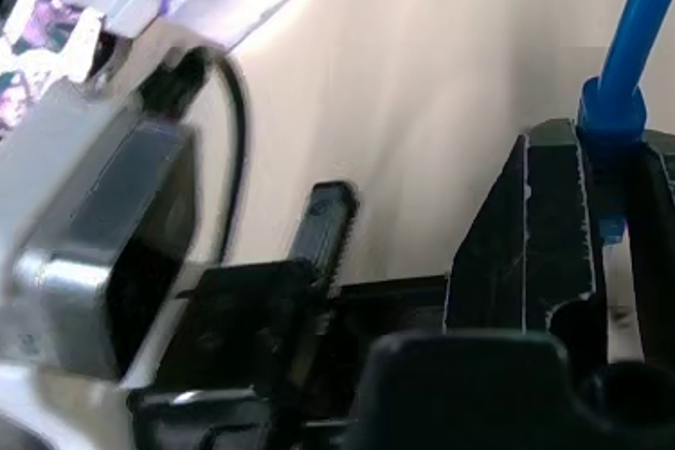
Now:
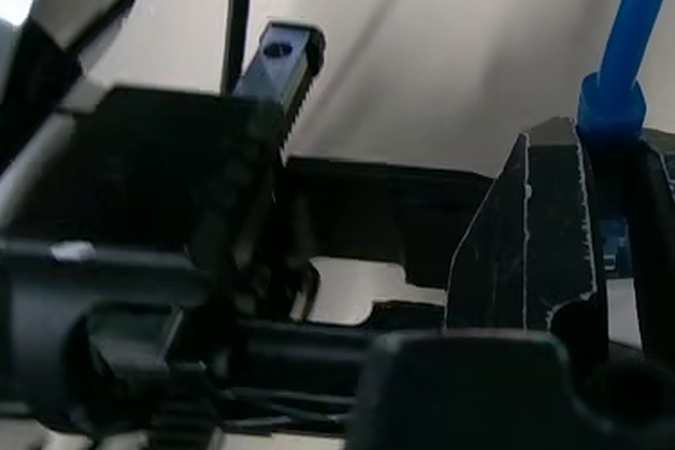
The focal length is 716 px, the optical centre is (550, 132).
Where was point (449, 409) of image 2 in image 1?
on the gripper
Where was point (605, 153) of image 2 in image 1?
on the gripper
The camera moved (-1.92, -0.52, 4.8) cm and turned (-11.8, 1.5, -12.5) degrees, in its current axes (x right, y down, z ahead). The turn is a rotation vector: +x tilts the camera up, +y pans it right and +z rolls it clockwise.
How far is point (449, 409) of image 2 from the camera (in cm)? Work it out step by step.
Match in image 1: it moves with the camera, so can't triangulate
Depth by eye: about 5.4 cm
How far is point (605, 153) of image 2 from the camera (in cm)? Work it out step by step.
Match in image 1: it moves with the camera, so can't triangulate
Depth by eye: about 10.2 cm
